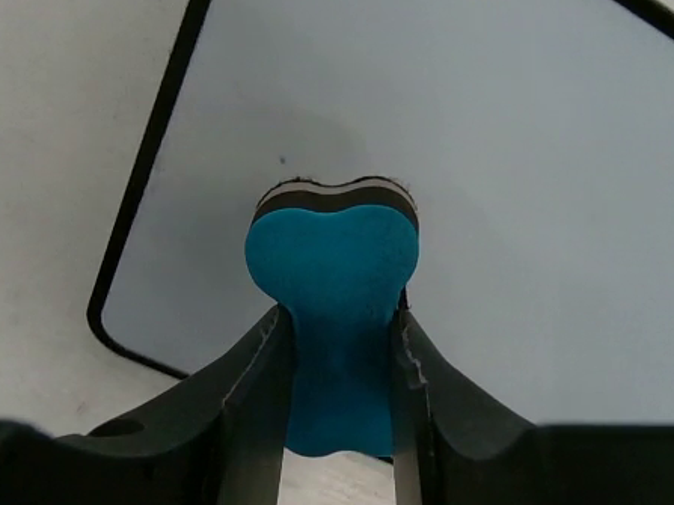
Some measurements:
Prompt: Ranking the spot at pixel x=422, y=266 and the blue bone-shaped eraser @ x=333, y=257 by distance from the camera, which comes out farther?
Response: The spot at pixel x=422, y=266.

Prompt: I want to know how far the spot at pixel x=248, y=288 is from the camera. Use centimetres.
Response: About 22.0cm.

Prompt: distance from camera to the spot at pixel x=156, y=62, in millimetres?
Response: About 274mm.

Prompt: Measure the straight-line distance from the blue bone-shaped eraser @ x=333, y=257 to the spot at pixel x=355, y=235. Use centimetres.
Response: About 0.7cm.

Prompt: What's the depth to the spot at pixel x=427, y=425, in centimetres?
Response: About 7.8cm.

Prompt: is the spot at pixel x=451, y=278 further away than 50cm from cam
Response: No.

